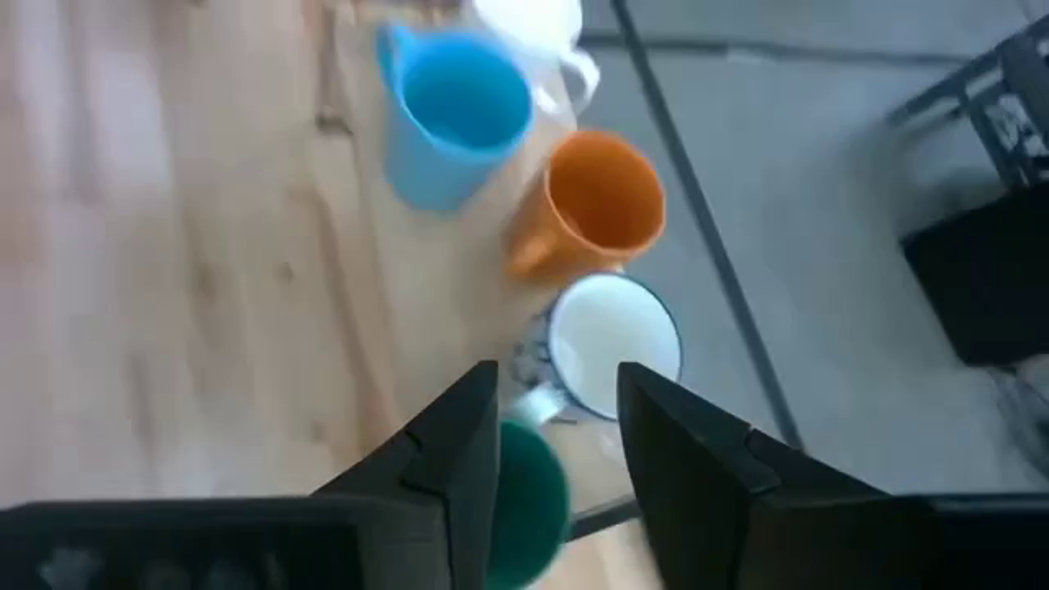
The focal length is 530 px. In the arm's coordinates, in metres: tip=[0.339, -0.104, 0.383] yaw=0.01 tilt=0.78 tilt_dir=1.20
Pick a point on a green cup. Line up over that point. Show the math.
Green cup: pixel (544, 502)
Where the gripper would land: (372, 463)
Gap right in the image: about 0.064 m
Gap up in the image: about -0.026 m
Image right, in the arm's axes = (cos(yaw), sin(yaw)) = (cos(0.01), sin(0.01)) = (1.000, 0.010)
Image up, in the arm's axes = (-sin(yaw), cos(yaw)) = (-0.010, 1.000)
Move = gap right * image right + gap up * image up = 0.064 * (1.000, 0.010) + (-0.026) * (-0.010, 1.000) = (0.064, -0.025) m
Goal = tip + move = (0.339, -0.104) + (0.064, -0.025) = (0.403, -0.129) m
Length of the move = sqrt(0.064^2 + (-0.025)^2) = 0.069 m
Already lined up (within 0.02 m)? 0.069 >= 0.02, so no
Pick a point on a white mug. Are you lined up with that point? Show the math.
White mug: pixel (602, 326)
Where the gripper would land: (372, 463)
Gap right in the image: about 0.093 m
Gap up in the image: about 0.065 m
Image right, in the arm's axes = (cos(yaw), sin(yaw)) = (cos(0.01), sin(0.01)) = (1.000, 0.010)
Image up, in the arm's axes = (-sin(yaw), cos(yaw)) = (-0.010, 1.000)
Move = gap right * image right + gap up * image up = 0.093 * (1.000, 0.010) + 0.065 * (-0.010, 1.000) = (0.092, 0.066) m
Goal = tip + move = (0.339, -0.104) + (0.092, 0.066) = (0.431, -0.038) m
Length of the move = sqrt(0.092^2 + 0.066^2) = 0.113 m
Lined up (within 0.02 m)? 0.113 >= 0.02, so no
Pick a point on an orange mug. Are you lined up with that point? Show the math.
Orange mug: pixel (566, 251)
Where the gripper would land: (372, 463)
Gap right in the image: about 0.081 m
Gap up in the image: about 0.118 m
Image right, in the arm's axes = (cos(yaw), sin(yaw)) = (cos(0.01), sin(0.01)) = (1.000, 0.010)
Image up, in the arm's axes = (-sin(yaw), cos(yaw)) = (-0.010, 1.000)
Move = gap right * image right + gap up * image up = 0.081 * (1.000, 0.010) + 0.118 * (-0.010, 1.000) = (0.080, 0.119) m
Goal = tip + move = (0.339, -0.104) + (0.080, 0.119) = (0.419, 0.015) m
Length of the move = sqrt(0.080^2 + 0.119^2) = 0.143 m
Lined up (within 0.02 m)? 0.143 >= 0.02, so no
